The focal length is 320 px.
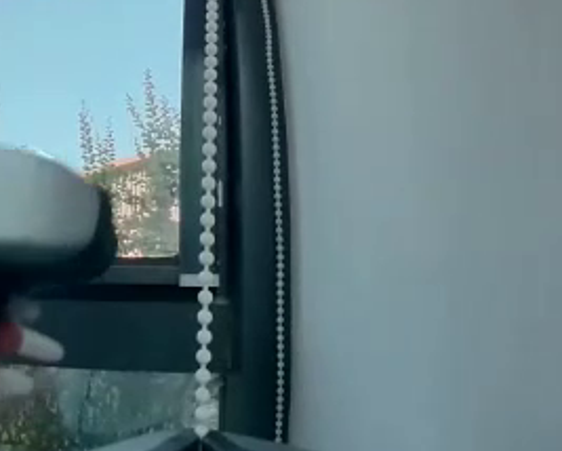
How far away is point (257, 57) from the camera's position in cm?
25.2

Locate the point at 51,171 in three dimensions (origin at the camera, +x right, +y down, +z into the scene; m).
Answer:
(-0.055, -0.015, 0.065)

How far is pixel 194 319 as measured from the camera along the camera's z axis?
24.8 centimetres

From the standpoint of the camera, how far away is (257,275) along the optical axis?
0.216 m

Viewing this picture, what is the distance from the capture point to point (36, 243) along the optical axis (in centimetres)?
6.0

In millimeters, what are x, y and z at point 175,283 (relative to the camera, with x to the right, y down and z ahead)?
(-82, 45, 236)

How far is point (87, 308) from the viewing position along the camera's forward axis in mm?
227

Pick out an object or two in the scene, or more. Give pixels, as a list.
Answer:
- bead chain (207,165)

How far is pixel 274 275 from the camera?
0.716ft

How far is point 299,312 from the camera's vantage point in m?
0.207

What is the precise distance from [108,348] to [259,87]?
9.72 inches

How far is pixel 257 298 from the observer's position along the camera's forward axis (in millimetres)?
212

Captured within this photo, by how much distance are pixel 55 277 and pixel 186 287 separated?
0.191m
